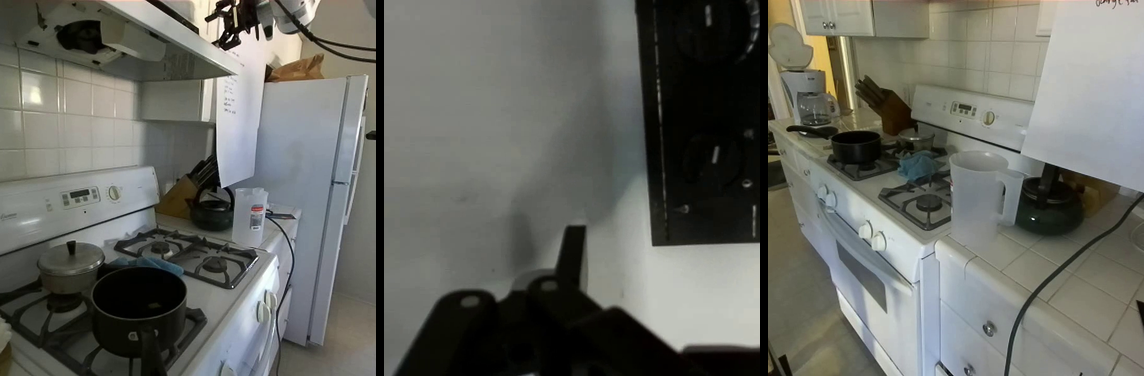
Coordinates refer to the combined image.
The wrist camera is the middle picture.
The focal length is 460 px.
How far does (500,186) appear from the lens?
0.143m

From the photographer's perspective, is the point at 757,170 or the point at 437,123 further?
the point at 757,170

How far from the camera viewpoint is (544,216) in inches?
6.27

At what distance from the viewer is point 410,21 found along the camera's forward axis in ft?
0.376

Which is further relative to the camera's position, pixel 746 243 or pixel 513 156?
pixel 746 243

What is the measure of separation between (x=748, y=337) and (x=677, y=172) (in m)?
0.087

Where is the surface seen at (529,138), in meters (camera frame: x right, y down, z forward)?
(-0.013, -0.016, 0.150)

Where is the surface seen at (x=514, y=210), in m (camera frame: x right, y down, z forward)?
(-0.018, 0.007, 0.148)

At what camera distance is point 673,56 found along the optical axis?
17.1 cm

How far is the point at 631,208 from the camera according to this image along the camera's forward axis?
19.3 cm

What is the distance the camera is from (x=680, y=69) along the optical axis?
6.76 inches

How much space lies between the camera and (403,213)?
0.392 ft

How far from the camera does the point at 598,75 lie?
17.3 cm

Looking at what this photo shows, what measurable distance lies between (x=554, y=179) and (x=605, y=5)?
66 millimetres

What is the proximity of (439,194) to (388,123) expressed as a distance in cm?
2.3

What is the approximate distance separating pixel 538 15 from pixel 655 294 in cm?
12.8

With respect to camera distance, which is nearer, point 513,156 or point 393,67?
point 393,67
